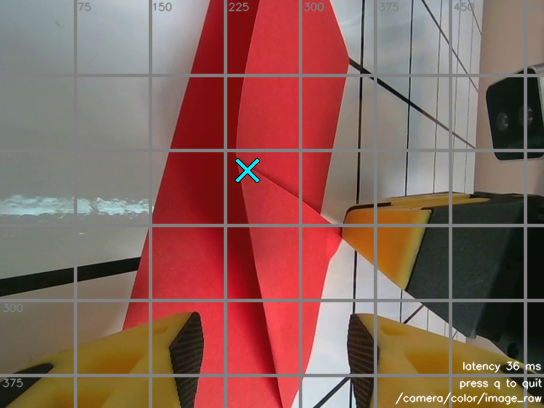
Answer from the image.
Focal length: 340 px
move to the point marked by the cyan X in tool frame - Left 0.011 meters; up 0.025 meters; forward 0.058 meters
